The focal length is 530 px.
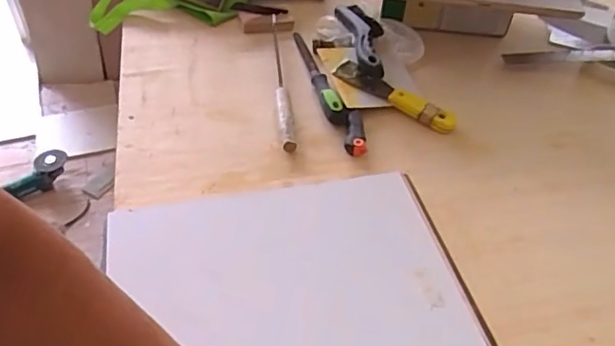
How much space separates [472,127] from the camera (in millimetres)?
762

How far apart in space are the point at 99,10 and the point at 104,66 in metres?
1.120

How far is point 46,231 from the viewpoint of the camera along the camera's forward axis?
0.339 meters

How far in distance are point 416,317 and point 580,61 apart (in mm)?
575

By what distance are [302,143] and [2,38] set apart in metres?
1.738

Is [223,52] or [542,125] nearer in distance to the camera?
[542,125]

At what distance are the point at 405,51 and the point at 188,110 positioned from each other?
36.6 cm

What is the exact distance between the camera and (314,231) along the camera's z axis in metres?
0.600

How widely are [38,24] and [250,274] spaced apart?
5.788 ft

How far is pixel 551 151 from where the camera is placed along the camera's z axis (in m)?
0.736

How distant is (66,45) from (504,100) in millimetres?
1687

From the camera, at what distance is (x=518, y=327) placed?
0.547 m

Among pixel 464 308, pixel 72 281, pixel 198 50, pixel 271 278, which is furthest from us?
pixel 198 50

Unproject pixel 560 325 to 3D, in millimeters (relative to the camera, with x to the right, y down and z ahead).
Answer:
(264, 159, 552)

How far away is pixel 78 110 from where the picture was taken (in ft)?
6.088

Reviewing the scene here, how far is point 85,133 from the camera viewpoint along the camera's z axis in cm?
180.0

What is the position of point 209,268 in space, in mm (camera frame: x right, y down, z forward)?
(-108, 106, 588)

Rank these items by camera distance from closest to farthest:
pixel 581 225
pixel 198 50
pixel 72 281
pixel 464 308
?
1. pixel 72 281
2. pixel 464 308
3. pixel 581 225
4. pixel 198 50

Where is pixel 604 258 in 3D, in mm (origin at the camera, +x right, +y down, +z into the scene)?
(345, 99, 615)

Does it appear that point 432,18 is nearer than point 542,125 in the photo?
No

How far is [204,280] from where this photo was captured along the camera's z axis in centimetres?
58.1

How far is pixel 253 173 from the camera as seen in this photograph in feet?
2.215

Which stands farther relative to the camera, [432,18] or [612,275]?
[432,18]
